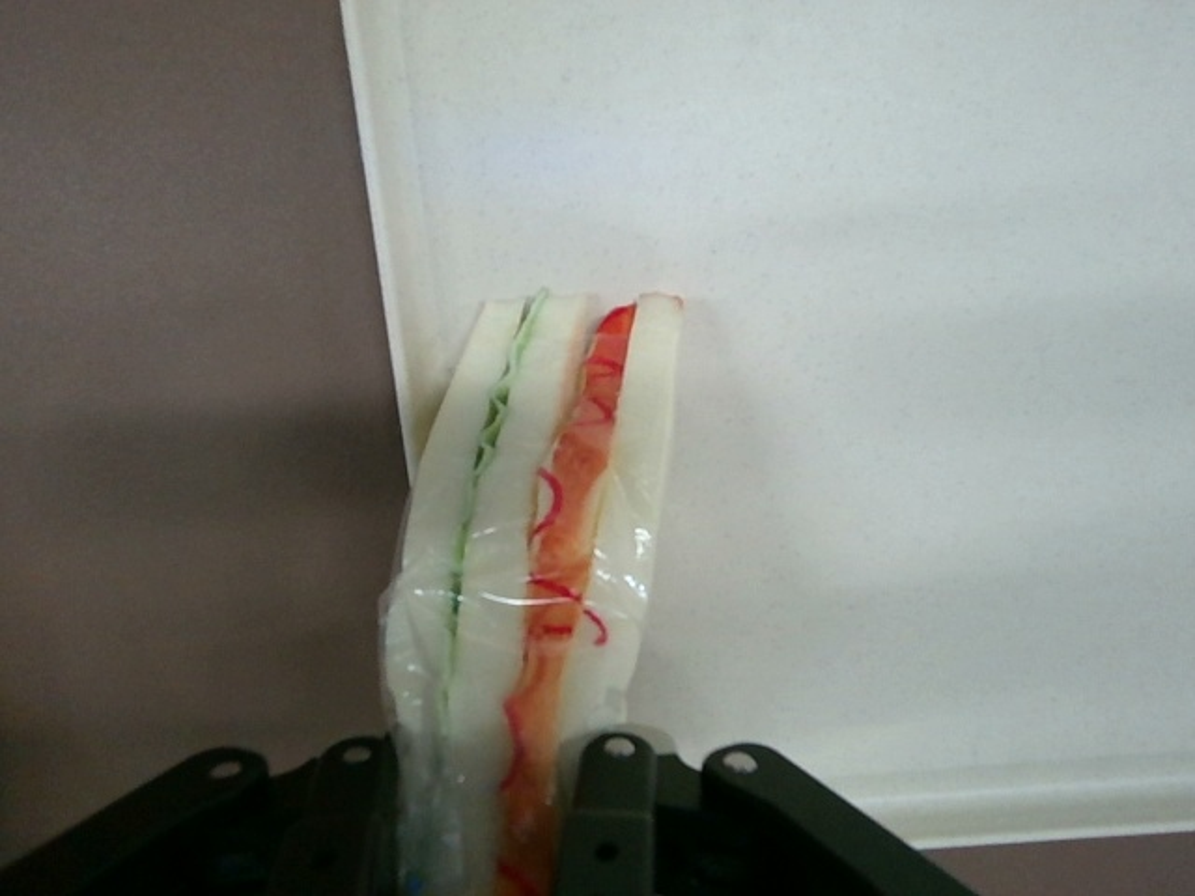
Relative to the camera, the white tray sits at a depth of 19.9cm.
